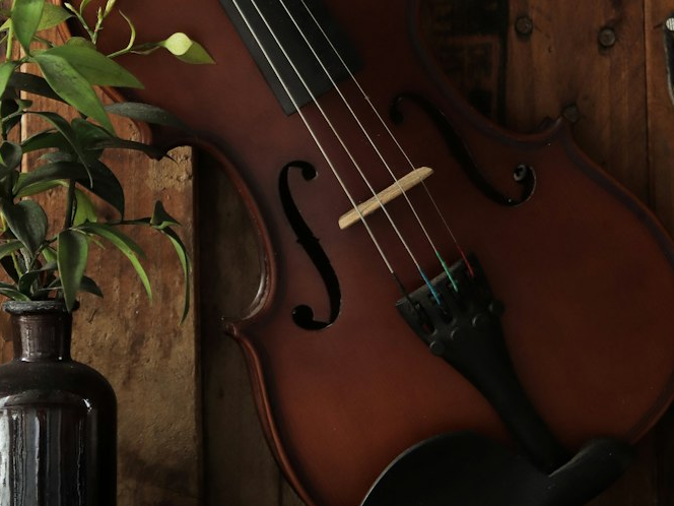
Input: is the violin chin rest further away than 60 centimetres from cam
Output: yes
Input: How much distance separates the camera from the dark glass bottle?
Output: Roughly 80.2 centimetres from the viewpoint.
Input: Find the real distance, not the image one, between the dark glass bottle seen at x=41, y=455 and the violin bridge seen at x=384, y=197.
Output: I'd say 16.9 centimetres.
